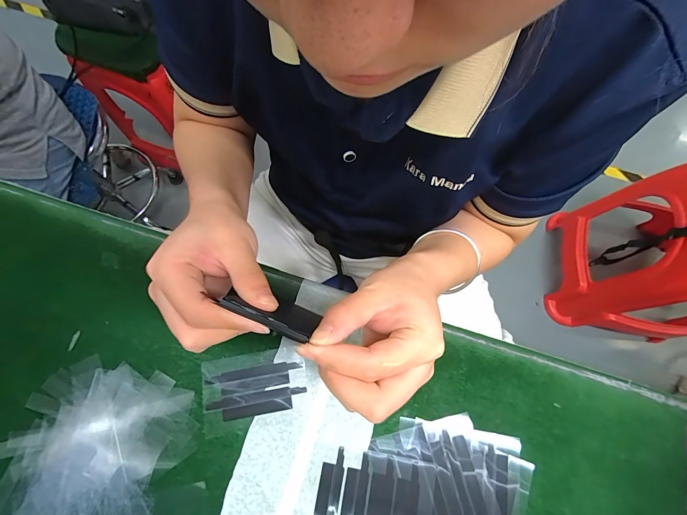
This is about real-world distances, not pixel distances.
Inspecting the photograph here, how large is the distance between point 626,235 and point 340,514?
1366 millimetres

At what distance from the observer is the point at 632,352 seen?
111.1 cm

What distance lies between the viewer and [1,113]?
0.521m

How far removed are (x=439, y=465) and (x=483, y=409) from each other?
55 mm

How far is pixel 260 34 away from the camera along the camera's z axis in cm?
21.4

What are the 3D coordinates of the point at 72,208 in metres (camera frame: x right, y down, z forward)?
(-0.252, -0.045, 0.289)

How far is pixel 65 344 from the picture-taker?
254 millimetres

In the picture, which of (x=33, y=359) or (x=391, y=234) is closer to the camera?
(x=33, y=359)

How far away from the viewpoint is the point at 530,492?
232 millimetres

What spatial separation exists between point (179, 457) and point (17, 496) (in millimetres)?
113

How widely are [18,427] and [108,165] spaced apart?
39.26 inches

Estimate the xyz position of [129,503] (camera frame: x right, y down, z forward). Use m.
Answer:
(-0.155, 0.178, 0.225)

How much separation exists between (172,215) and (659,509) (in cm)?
123.8

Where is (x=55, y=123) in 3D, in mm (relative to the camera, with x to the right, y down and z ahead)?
(-556, -258, 601)

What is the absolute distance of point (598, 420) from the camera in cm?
24.8

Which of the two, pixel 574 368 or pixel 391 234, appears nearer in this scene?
pixel 574 368

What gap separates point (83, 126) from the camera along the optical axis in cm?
68.8

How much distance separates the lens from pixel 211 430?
0.241 metres

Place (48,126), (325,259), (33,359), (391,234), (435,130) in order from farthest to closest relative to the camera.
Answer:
(48,126), (325,259), (391,234), (33,359), (435,130)

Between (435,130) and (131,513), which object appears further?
(131,513)

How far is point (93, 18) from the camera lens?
2.216 ft

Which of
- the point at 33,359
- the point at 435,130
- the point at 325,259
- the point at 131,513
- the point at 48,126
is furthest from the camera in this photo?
the point at 48,126

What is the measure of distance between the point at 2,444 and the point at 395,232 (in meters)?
0.380
